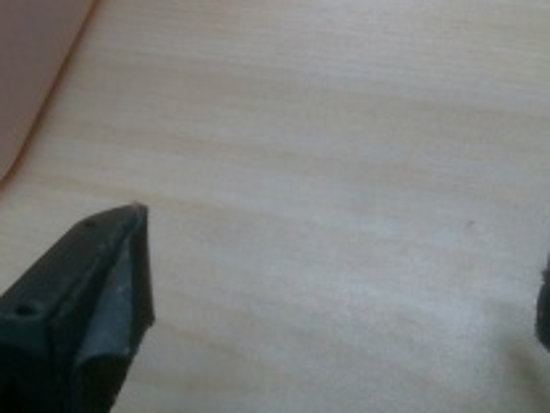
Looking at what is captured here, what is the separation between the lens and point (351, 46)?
152 millimetres

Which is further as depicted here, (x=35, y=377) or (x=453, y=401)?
(x=453, y=401)

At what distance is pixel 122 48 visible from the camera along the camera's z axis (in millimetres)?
161

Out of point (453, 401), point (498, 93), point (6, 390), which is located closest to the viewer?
point (6, 390)

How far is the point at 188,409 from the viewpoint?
116 millimetres

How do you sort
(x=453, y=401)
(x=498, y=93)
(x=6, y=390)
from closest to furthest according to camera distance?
(x=6, y=390)
(x=453, y=401)
(x=498, y=93)

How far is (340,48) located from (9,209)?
94 mm

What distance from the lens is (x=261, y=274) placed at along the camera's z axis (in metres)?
0.126

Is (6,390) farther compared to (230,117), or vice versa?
(230,117)

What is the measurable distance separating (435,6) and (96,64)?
0.095 metres

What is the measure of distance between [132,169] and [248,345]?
53mm

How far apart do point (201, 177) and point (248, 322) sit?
3.8 centimetres

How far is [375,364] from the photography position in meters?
0.115

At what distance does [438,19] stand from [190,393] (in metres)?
0.113

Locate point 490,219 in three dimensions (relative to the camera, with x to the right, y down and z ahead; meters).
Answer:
(0.048, 0.003, 0.126)

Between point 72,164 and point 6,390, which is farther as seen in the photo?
point 72,164

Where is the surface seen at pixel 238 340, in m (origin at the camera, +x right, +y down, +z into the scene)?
(-0.008, 0.028, 0.121)

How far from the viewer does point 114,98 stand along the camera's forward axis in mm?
153

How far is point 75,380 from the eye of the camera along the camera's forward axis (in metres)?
0.068

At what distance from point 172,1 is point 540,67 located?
0.103 meters

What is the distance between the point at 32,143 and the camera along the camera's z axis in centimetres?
15.1

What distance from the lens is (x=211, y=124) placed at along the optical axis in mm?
146

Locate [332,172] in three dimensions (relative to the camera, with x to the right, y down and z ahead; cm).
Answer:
(1.4, -0.8, 13.6)
